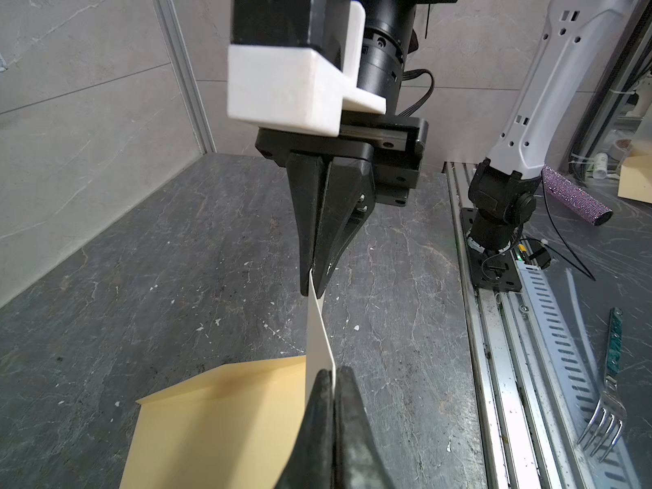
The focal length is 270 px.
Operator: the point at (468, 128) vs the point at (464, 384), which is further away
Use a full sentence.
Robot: For the point at (468, 128) versus the point at (464, 384), the deeper object is the point at (468, 128).
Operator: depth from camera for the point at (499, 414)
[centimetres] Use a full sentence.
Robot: In this image, the depth of the point at (499, 414) is roughly 30.8 centimetres.
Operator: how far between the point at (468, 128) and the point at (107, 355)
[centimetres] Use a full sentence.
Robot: From the point at (468, 128) to the point at (107, 355) it is 81.7 centimetres.
